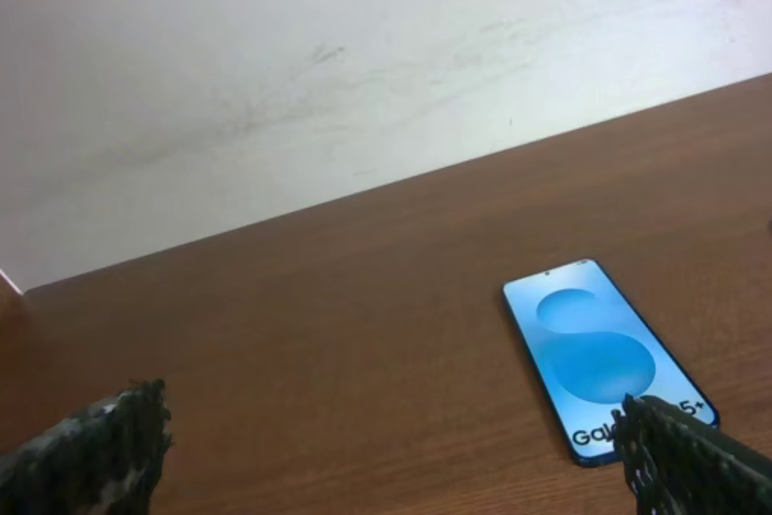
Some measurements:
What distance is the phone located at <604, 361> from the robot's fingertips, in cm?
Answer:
My estimate: 23.4 cm.
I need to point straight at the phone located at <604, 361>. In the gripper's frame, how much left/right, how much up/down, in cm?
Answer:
It's 12.1 cm right and 11.9 cm down.
